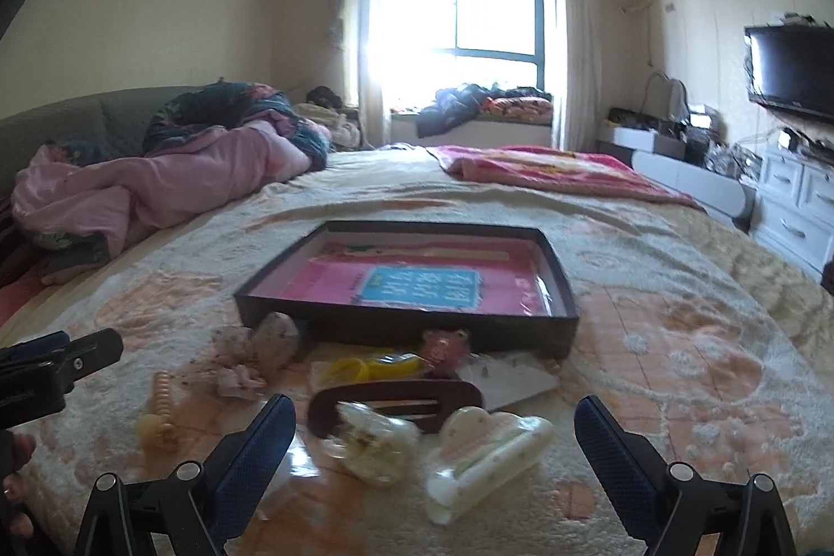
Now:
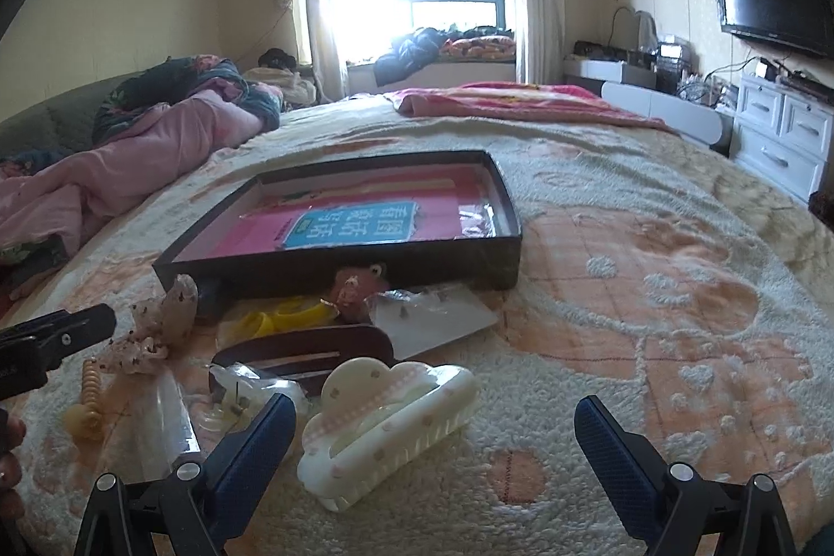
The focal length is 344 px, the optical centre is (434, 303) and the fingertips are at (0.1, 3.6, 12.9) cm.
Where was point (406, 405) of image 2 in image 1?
[506, 443]
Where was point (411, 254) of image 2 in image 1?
[491, 325]
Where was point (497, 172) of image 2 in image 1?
[552, 254]
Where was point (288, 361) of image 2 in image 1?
[391, 404]
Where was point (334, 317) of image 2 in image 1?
[428, 371]
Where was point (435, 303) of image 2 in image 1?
[509, 367]
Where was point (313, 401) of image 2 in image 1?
[424, 437]
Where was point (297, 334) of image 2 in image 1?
[399, 383]
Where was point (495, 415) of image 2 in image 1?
[559, 455]
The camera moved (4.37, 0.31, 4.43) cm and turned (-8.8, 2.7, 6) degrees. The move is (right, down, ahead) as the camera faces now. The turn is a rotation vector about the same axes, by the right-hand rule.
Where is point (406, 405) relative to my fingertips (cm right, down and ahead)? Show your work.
In image 1: (506, 443)
Lens distortion: too large to triangulate
Depth by eye: about 12.3 cm
Right of the camera = (x - centre x) * depth / focal length = (406 - 434) * 12.3 / 344 = -1.0 cm
Down from the camera = (y - centre y) * depth / focal length = (405 - 303) * 12.3 / 344 = 3.6 cm
From the fingertips = (right, down, depth) - fingertips = (-1.0, 3.6, 12.3) - (0.1, 3.6, 12.9) = (-1.1, 0.0, -0.6) cm
Would the fingertips close on that exact spot? yes
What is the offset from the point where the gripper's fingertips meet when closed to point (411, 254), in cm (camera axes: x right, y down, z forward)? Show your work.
In image 1: (491, 325)
Lens distortion: small
With the camera's turn undone = (491, 325) rotated by (8.8, -2.7, -6) degrees = (474, 267)
Disparity in x = 474 - 411 = 63 px
Pixels from centre = 474 - 434 = 40 px
Depth = (focal length * move right - pixels from centre * move ahead) / disparity = (344 * 4.37 - 40 * 4.43) / 63 = (1503.28 - 177.2) / 63 = 1326.08 / 63 = 21.0 cm
Right of the camera = (x - centre x) * depth / focal length = (411 - 434) * 21.0 / 344 = -1.4 cm
Down from the camera = (y - centre y) * depth / focal length = (254 - 303) * 21.0 / 344 = -3.0 cm
From the fingertips = (right, down, depth) - fingertips = (-1.4, -3.0, 21.0) - (0.1, 3.6, 12.9) = (-1.5, -6.6, 8.1) cm
Would the fingertips close on that exact spot? no
